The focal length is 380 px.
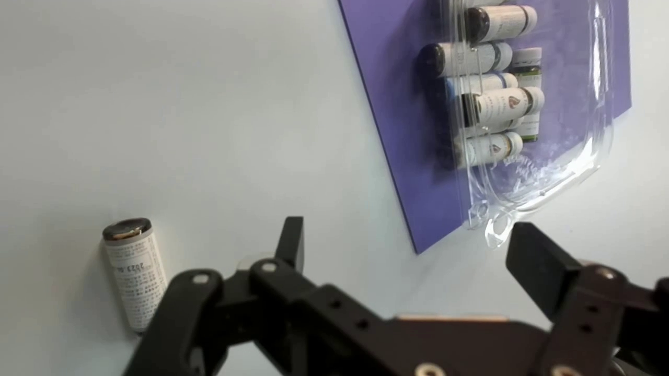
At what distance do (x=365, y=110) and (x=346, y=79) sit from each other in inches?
1.04

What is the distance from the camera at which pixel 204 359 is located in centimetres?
9.1

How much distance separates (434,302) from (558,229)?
181 mm

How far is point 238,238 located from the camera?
25.1 cm

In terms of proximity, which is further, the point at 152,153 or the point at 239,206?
the point at 239,206

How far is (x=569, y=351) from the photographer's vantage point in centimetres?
7.5

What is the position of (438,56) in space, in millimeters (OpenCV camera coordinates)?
(71, -94, 268)

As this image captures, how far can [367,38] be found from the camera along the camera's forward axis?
0.265 metres

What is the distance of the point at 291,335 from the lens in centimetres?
9.8

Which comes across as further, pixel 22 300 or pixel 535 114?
pixel 535 114

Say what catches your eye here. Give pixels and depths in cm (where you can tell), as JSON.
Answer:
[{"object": "clear container", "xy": [583, 163]}, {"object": "lone white-labelled vial", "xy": [137, 282], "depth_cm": 20.5}]

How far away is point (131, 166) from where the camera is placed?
0.701 ft

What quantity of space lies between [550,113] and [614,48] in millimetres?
119

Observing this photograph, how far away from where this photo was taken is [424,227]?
1.076ft

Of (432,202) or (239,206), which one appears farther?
(432,202)

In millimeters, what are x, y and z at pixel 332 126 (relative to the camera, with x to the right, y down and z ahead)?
(-3, -45, 267)

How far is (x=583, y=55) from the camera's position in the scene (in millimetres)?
371

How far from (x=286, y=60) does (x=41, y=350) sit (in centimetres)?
21.7
